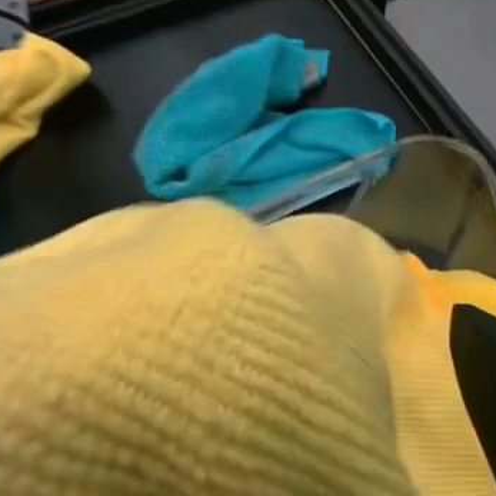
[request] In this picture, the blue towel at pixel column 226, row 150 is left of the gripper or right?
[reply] left
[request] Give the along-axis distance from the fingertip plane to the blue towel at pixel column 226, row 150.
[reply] approx. 23.0 cm
